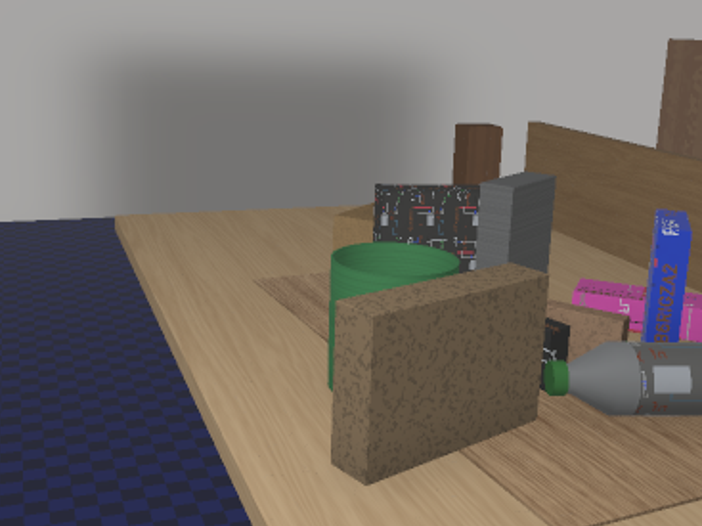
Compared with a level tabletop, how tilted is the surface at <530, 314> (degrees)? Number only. 90
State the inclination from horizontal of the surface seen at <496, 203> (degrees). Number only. 90
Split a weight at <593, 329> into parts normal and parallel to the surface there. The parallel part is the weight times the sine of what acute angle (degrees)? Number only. 90
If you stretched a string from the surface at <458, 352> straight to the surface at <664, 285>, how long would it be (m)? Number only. 0.25
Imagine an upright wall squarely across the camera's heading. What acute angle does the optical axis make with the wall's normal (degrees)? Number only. 16
